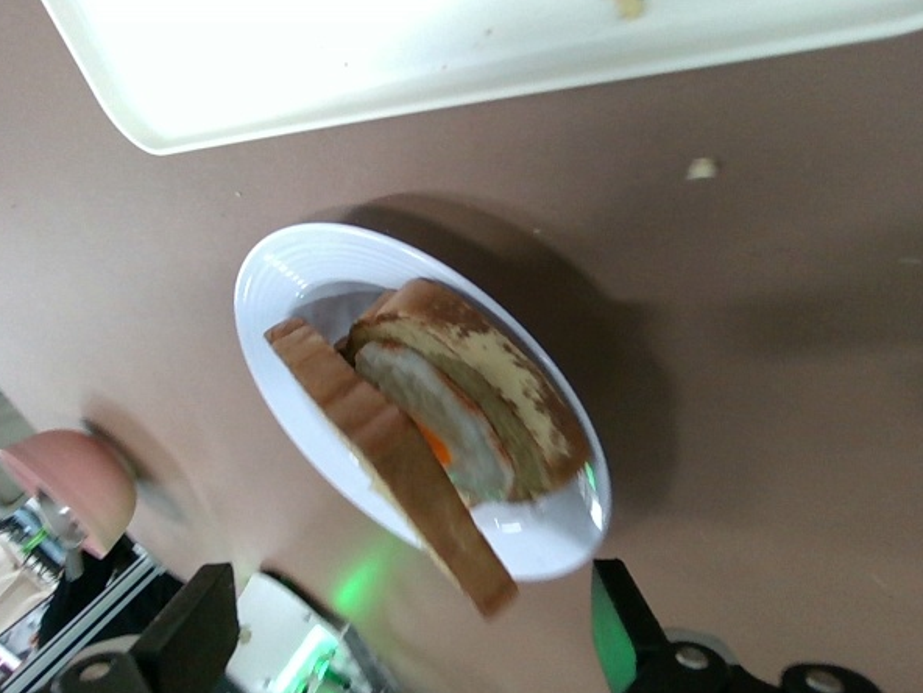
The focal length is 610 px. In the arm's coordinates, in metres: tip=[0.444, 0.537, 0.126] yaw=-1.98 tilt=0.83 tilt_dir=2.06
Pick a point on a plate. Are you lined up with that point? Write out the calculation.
Plate: pixel (265, 286)
Going straight down, the gripper lands at: (551, 390)
Error right in the image ≈ -0.159 m
Error up in the image ≈ -0.022 m (measured in the arm's xy plane; from this camera angle, the point appears above the landing spot)
Image right, in the arm's axes = (cos(yaw), sin(yaw)) = (cos(-1.98), sin(-1.98)) = (-0.398, -0.917)
Image up, in the arm's axes = (-sin(yaw), cos(yaw)) = (0.917, -0.398)
Move = error right * image right + error up * image up = -0.159 * (-0.398, -0.917) + (-0.022) * (0.917, -0.398) = (0.043, 0.155) m
Target = tip + move = (0.444, 0.537) + (0.043, 0.155) = (0.487, 0.692) m
Length of the move = sqrt(0.043^2 + 0.155^2) = 0.161 m
Lined up (within 0.02 m)? 0.161 >= 0.02, so no
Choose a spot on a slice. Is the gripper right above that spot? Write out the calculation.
Slice: pixel (406, 473)
Going straight down, the gripper lands at: (551, 390)
Error right in the image ≈ -0.032 m
Error up in the image ≈ -0.022 m
Image right, in the arm's axes = (cos(yaw), sin(yaw)) = (cos(-1.98), sin(-1.98)) = (-0.398, -0.917)
Image up, in the arm's axes = (-sin(yaw), cos(yaw)) = (0.917, -0.398)
Move = error right * image right + error up * image up = -0.032 * (-0.398, -0.917) + (-0.022) * (0.917, -0.398) = (-0.007, 0.038) m
Target = tip + move = (0.444, 0.537) + (-0.007, 0.038) = (0.437, 0.575) m
Length of the move = sqrt((-0.007)^2 + 0.038^2) = 0.039 m
Lined up (within 0.02 m)? 0.039 >= 0.02, so no
